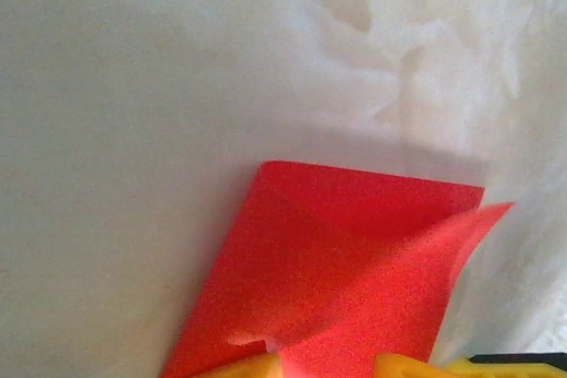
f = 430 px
Input: You're looking through the wrist camera. How would you move to aim straight at the red paper seen at (339,264)?
Output: right 3 mm; up 21 mm
Input: fingertips to the red paper seen at (339,264), forward component along the gripper's pointing direction only?
Output: roughly 12 mm
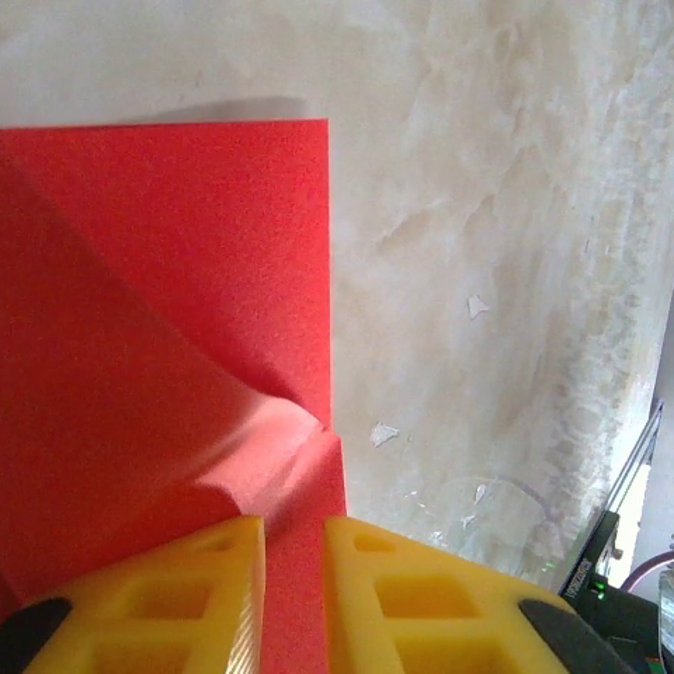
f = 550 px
Input: You're looking through the wrist camera. How would you move to aim straight at the red sheet seen at (69,438)?
Output: left 27 mm; up 32 mm
